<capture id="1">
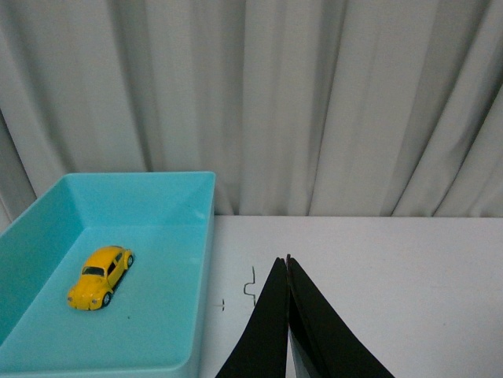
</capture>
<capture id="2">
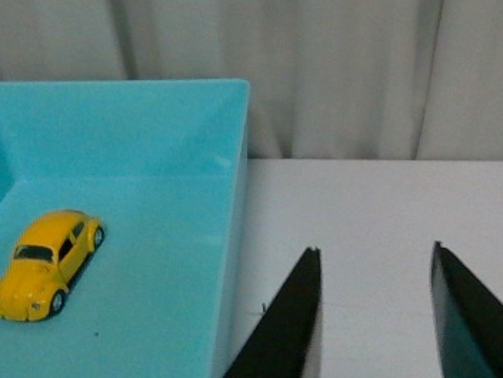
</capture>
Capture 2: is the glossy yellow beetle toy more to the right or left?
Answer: left
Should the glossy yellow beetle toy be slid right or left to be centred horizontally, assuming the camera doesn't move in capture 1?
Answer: right
